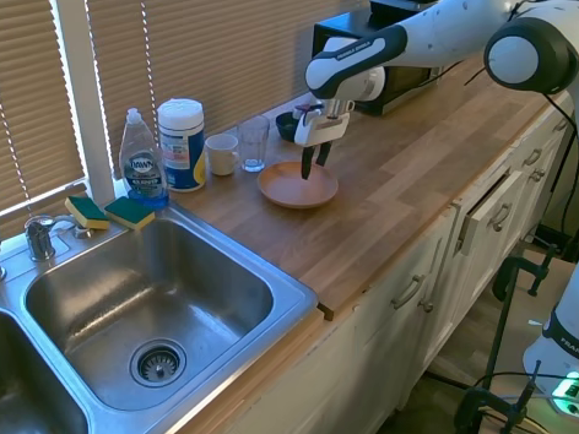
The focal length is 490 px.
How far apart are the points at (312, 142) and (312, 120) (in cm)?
6.0
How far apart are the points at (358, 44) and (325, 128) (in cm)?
28.4
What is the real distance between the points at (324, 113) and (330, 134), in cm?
7.6
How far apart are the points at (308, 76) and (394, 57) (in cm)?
19.9
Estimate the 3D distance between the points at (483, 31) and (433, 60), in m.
0.103
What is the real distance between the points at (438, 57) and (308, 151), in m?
0.401
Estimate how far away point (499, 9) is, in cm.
75.3
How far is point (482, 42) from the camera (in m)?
0.799
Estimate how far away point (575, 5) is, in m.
0.713
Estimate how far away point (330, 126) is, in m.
1.200
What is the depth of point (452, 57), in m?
0.850
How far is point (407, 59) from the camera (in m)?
0.884
